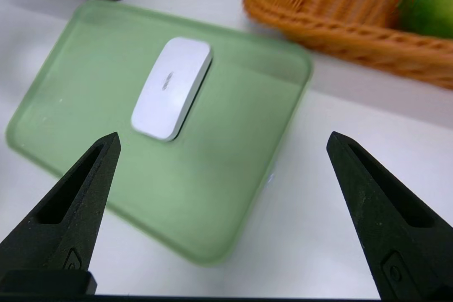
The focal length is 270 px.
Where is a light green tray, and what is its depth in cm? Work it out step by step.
Pixel: (188, 180)
Edge pixels: (108, 208), (212, 26)
Size in the image = √((212 - 108)² + (208 - 26)²) = 210 px
Real size ≈ 27.1 cm
Distance from the camera = focal length · real size / size in the image = 270 · 27.1 / 210 = 34.8 cm
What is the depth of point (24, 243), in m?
0.066
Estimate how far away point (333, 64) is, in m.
0.308
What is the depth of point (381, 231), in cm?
8.0
